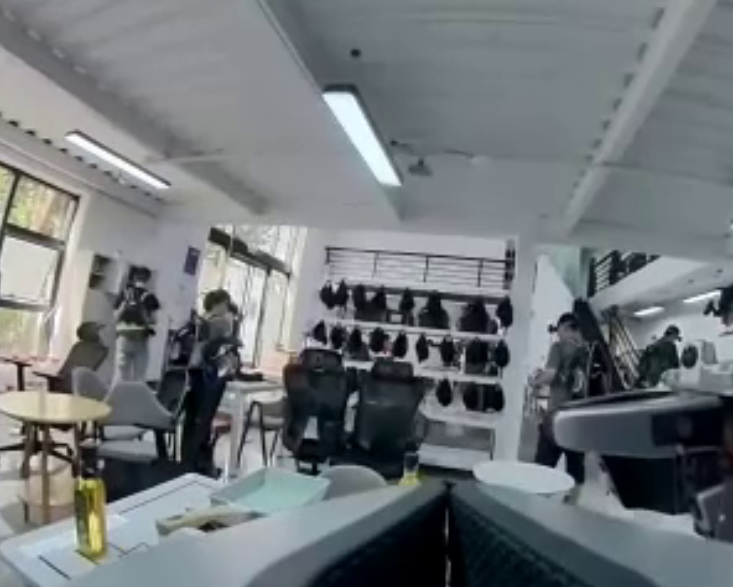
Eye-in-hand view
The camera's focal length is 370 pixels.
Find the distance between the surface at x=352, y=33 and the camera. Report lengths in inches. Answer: 75.4 inches
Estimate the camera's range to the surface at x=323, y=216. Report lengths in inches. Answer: 187.8 inches
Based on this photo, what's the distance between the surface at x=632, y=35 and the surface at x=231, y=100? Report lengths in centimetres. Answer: 274.2 centimetres
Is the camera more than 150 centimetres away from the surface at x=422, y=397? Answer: Yes
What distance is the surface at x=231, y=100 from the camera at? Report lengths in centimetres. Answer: 274.7 centimetres
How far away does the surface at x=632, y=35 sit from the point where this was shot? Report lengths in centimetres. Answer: 137.8 centimetres
